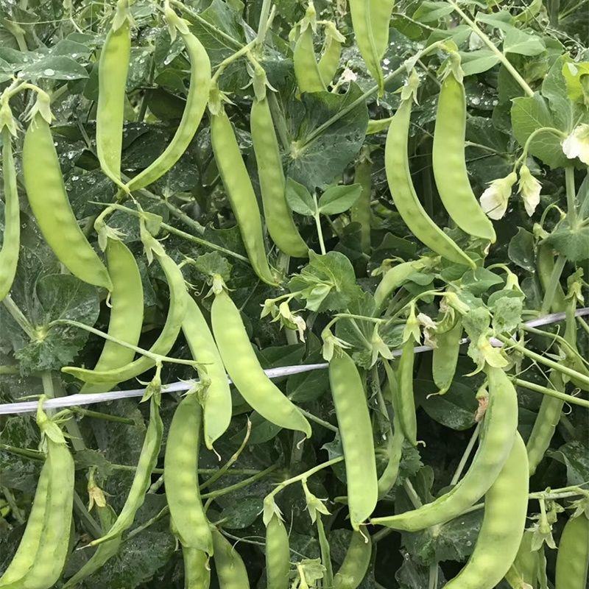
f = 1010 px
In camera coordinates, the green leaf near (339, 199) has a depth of 502 millimetres.
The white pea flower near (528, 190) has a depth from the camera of 477 millimetres.
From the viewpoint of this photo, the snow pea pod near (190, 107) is 458 millimetres away.
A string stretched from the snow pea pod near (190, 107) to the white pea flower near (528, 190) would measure 163 millimetres.
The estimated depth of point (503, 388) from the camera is 415 millimetres.
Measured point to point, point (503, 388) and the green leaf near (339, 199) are 138 millimetres apart.
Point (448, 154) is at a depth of 476 millimetres.
